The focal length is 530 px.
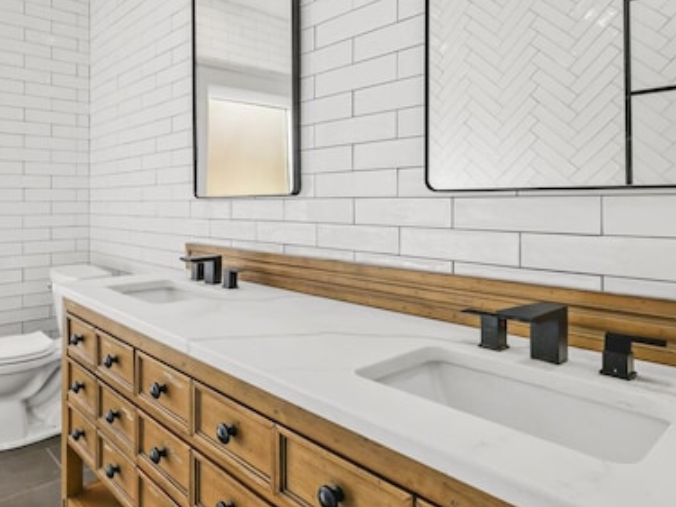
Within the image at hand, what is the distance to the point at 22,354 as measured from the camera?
8.13ft

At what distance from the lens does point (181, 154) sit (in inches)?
96.8

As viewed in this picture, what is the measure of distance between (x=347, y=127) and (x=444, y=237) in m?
0.50

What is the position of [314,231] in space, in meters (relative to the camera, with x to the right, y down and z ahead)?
(-0.09, -0.08, 1.87)

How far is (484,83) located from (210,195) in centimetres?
128

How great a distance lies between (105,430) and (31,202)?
2108 mm

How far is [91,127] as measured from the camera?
3344 millimetres

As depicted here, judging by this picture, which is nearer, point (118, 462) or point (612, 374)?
point (612, 374)

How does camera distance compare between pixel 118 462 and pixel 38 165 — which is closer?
pixel 118 462

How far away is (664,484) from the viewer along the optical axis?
2.29 feet

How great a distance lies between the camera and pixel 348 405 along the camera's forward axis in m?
0.89

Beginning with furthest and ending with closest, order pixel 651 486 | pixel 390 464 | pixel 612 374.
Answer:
pixel 612 374 → pixel 390 464 → pixel 651 486

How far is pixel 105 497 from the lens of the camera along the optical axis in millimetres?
2016

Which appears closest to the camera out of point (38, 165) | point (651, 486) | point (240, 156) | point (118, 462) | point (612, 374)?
point (651, 486)

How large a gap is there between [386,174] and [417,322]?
1.49ft

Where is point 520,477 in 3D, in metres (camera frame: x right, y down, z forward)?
(0.21, 0.26, 0.70)

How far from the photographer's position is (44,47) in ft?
10.2

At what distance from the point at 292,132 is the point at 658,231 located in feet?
3.71

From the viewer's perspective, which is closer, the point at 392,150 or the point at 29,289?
the point at 392,150

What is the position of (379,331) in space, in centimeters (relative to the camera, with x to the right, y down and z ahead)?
(9, 19, 136)

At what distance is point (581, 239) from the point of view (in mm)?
1293

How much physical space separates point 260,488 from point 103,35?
3090 mm

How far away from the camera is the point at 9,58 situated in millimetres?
2965
